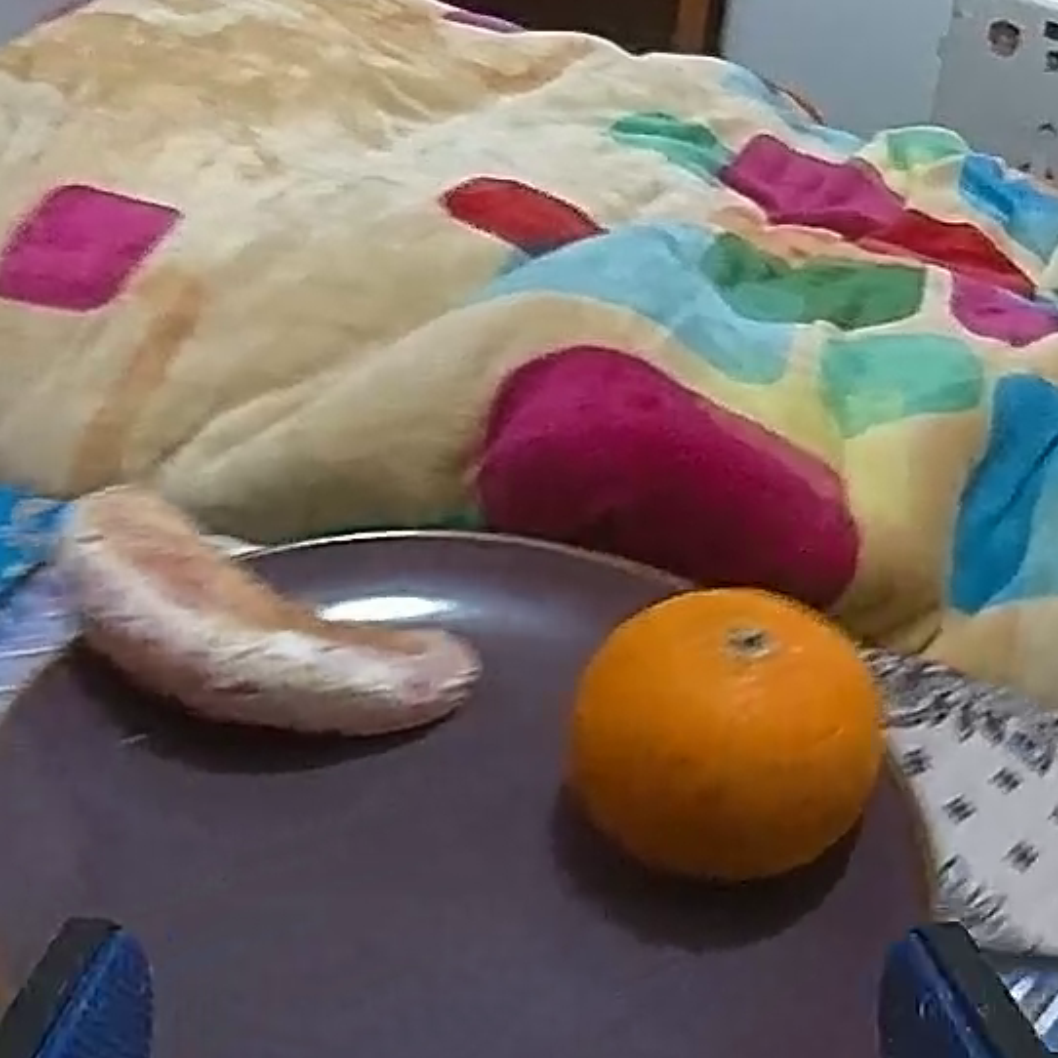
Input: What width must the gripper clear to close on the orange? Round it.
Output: About 6 centimeters
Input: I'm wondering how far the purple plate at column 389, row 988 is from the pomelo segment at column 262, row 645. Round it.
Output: About 8 centimeters
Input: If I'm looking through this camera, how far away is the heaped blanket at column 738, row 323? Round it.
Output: About 56 centimeters
